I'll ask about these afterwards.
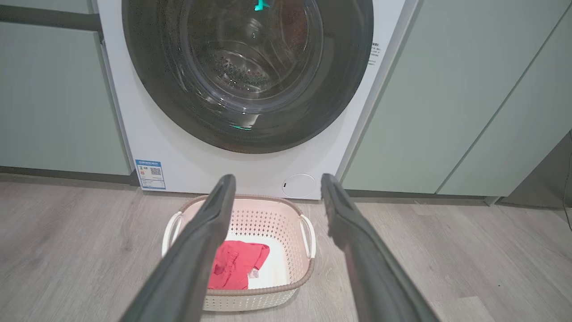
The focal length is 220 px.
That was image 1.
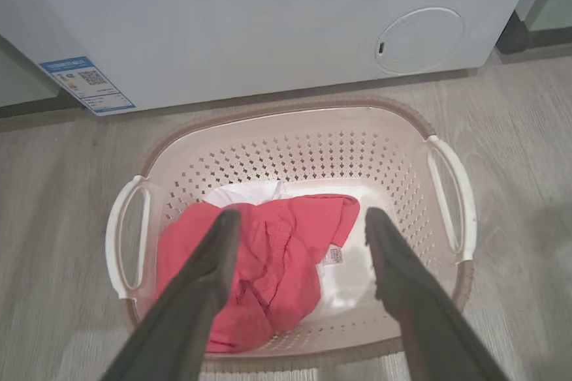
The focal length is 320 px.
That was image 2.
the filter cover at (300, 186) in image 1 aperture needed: 4 inches
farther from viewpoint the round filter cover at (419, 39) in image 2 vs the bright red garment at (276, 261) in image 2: the round filter cover
